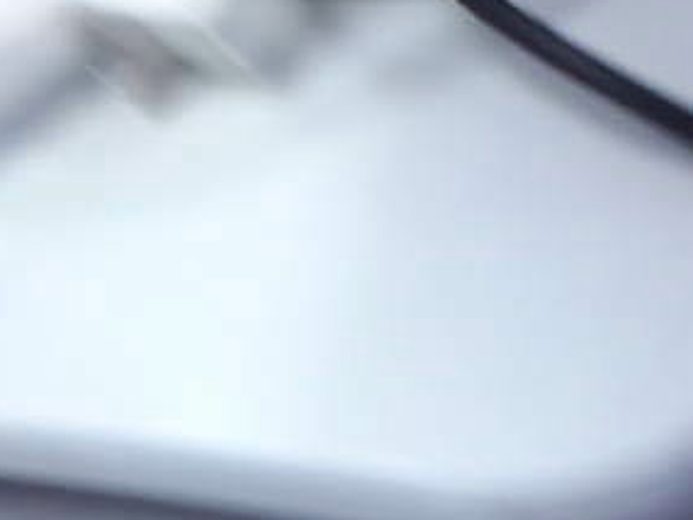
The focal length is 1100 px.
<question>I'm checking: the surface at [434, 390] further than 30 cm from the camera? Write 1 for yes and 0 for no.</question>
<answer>0</answer>
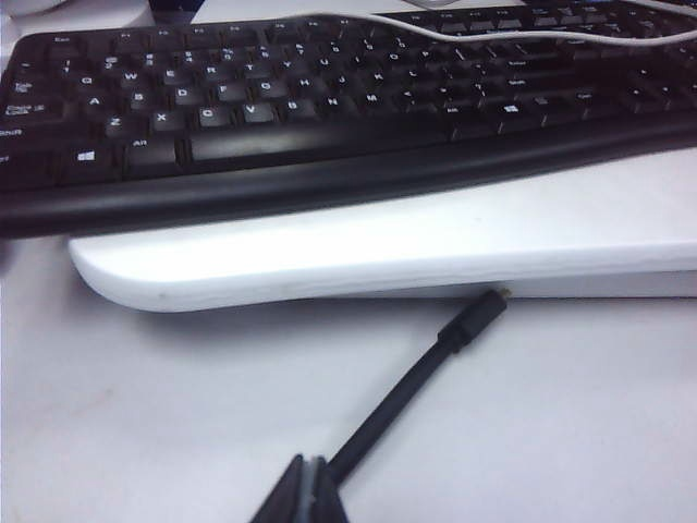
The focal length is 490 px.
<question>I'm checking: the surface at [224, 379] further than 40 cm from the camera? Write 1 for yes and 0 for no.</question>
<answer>0</answer>
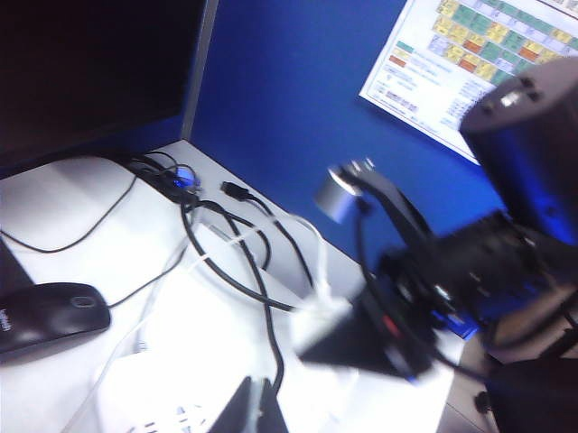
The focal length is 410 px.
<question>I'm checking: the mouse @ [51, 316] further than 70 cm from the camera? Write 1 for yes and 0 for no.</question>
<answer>0</answer>
